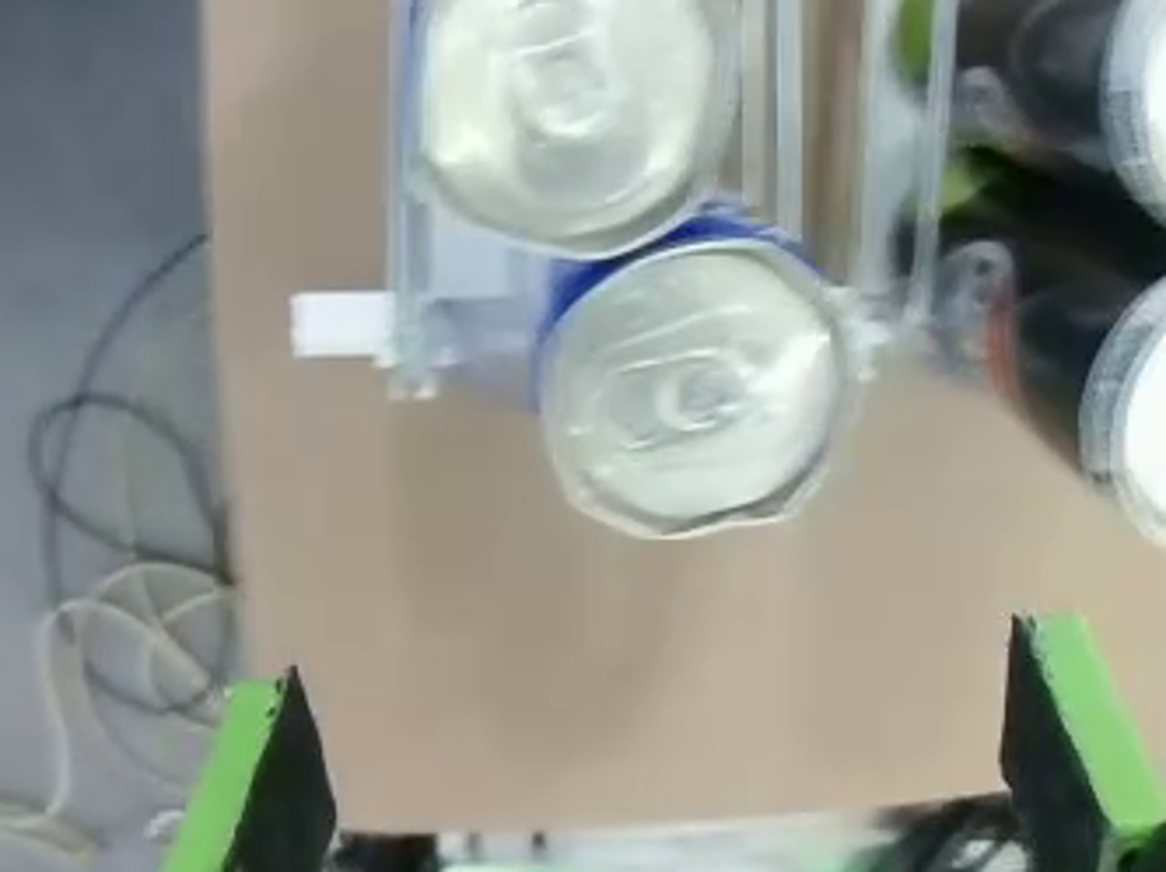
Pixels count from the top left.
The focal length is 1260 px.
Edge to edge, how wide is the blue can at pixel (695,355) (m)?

0.051m

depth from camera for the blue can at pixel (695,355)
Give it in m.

0.198m

